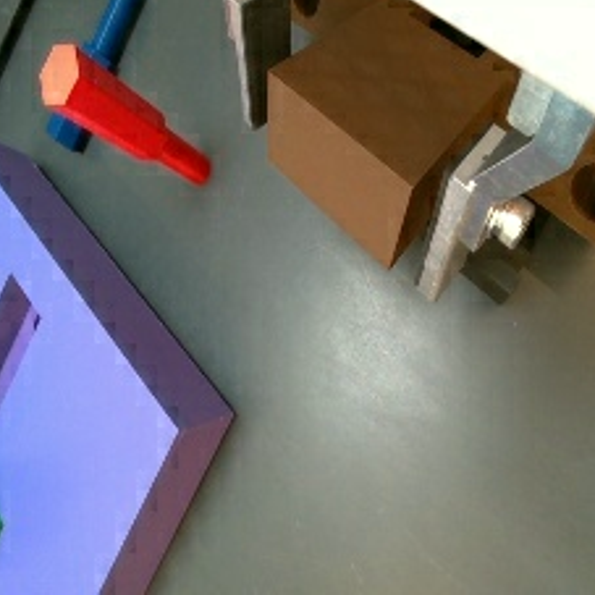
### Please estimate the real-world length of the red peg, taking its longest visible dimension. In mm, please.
96 mm

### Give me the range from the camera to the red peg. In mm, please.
166 mm

